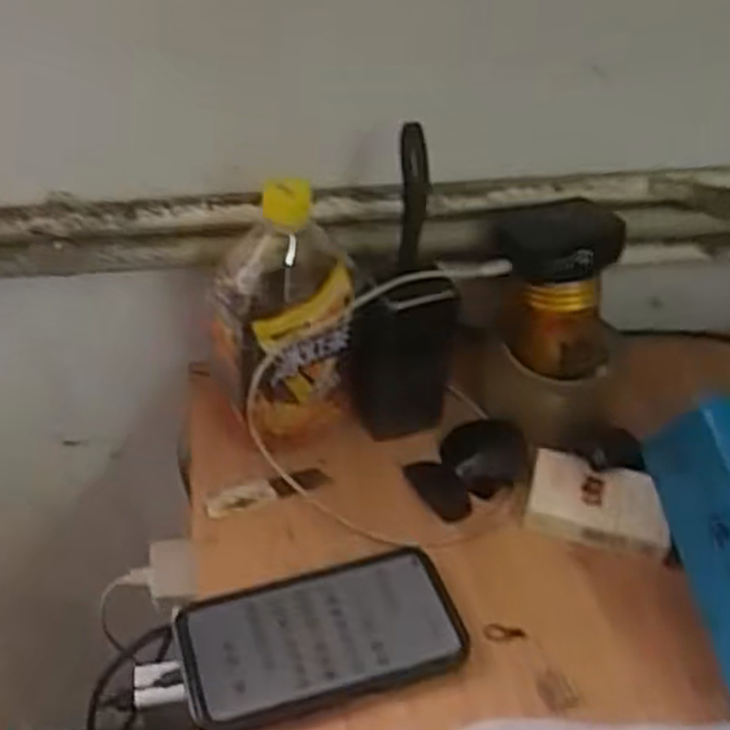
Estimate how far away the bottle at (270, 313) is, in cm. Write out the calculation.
Edge pixels: (303, 179), (263, 437)
True size ~ 17.8 cm
Apparent size = sqrt((303 - 263)**2 + (437 - 179)**2) = 261 px
Focal length ~ 910 px
Distance from the camera = focal length * true size / apparent size = 910 * 17.8 / 261 = 62.1 cm
